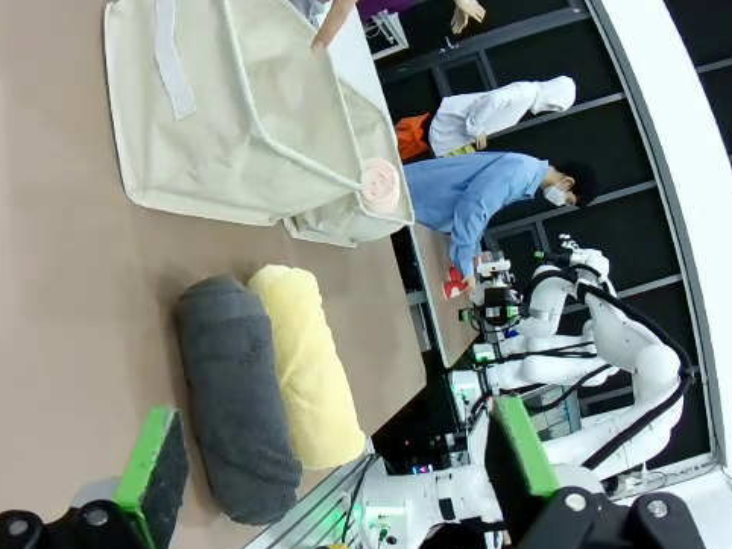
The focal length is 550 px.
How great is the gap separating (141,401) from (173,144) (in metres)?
0.210

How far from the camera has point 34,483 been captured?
0.275m

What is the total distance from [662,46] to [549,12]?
95.6 centimetres

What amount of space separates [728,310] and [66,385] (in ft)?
13.924

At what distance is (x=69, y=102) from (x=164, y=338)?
0.214 metres

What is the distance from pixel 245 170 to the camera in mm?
454

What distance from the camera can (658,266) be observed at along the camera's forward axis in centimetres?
386.3

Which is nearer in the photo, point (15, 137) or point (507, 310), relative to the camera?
point (15, 137)

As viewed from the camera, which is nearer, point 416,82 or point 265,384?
point 265,384

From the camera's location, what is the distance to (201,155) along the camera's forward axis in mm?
427

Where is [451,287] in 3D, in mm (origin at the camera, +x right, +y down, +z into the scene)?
(373, 57, 2376)

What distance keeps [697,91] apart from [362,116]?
3695mm

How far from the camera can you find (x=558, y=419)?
297.9 centimetres

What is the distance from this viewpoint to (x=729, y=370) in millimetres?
3434

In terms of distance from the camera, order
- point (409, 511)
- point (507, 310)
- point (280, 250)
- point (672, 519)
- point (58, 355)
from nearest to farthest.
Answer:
point (672, 519)
point (58, 355)
point (280, 250)
point (409, 511)
point (507, 310)

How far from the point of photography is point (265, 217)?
25.24 inches

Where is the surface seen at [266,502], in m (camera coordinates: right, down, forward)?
(-0.078, 0.184, 0.412)

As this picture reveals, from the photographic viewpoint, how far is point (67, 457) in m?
0.307

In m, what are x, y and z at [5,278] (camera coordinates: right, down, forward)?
(-0.227, 0.003, 0.296)

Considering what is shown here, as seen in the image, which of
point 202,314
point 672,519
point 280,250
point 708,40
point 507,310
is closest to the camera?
point 672,519

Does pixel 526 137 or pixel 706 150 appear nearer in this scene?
pixel 706 150

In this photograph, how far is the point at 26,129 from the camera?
1.109 ft

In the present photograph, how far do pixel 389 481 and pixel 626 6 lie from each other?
401.5cm
